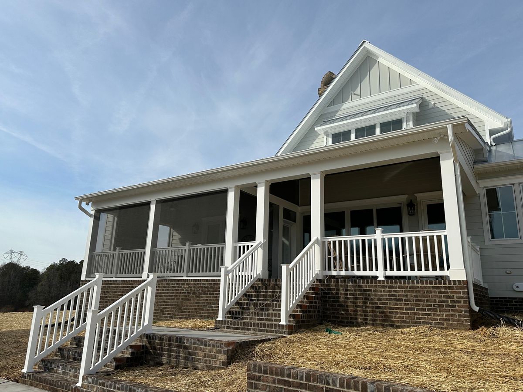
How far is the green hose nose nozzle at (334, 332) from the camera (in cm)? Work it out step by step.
Edge pixels: (325, 328), (342, 334)
Physical size ≈ 29.3 cm
Apparent size = √((342 - 325)² + (334 - 328)²) = 18 px
Focal length ≈ 370 px
Depth = focal length · physical size / apparent size = 370 · 29.3 / 18 = 602.3 cm
